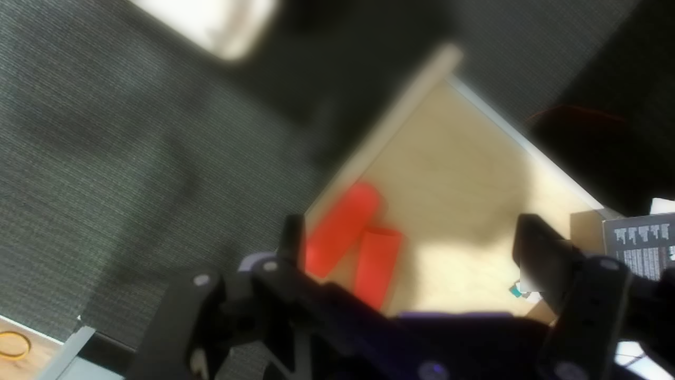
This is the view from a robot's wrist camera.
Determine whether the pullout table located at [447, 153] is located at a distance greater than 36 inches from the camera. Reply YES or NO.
NO
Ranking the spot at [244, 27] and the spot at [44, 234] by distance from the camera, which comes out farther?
the spot at [44, 234]
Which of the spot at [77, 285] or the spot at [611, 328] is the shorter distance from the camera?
the spot at [611, 328]
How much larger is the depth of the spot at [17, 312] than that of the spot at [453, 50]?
35 inches
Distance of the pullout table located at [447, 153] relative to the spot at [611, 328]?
13 inches
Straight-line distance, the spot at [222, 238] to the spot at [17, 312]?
28 inches
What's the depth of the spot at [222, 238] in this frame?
47 inches
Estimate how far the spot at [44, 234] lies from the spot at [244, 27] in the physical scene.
49 inches
